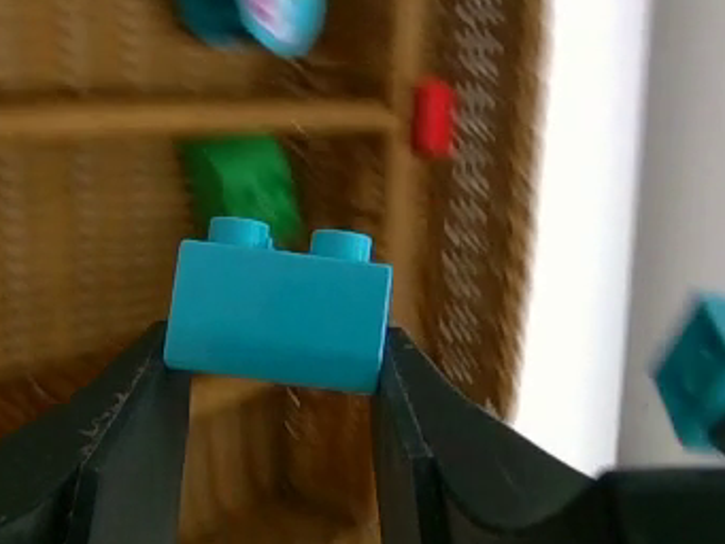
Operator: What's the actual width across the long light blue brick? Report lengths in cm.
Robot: 1.9 centimeters
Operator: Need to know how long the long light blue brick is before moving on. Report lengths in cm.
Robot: 3.2 centimeters
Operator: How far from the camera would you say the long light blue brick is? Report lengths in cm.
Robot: 12.2 centimeters
